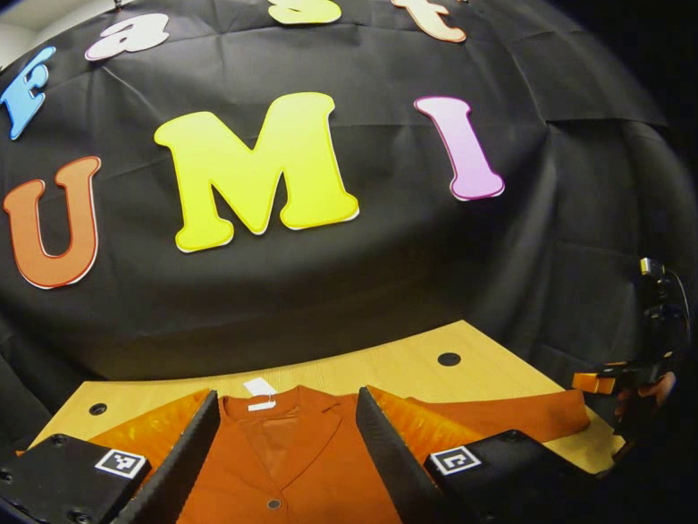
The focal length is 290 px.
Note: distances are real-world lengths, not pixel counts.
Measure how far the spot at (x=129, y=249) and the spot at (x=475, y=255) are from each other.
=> Roughly 78.8 centimeters.
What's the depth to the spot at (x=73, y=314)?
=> Looks like 41.2 centimeters.
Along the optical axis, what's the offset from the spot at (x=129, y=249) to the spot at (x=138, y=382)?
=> Around 10.3 centimeters deeper.
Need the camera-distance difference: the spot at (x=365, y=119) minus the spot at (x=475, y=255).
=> I'd say -16.4 centimeters.
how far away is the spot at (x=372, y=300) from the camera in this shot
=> 61.9 centimeters.
